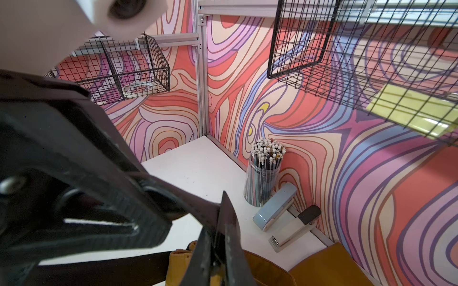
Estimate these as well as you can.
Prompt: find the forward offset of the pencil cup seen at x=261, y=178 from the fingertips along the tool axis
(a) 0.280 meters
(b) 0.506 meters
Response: a

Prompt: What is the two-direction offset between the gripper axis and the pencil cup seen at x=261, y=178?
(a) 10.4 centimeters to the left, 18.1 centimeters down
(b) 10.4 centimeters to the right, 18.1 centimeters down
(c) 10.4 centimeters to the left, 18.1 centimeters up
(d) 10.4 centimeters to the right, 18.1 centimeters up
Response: b

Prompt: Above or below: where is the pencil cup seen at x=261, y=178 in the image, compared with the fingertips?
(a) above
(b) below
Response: a

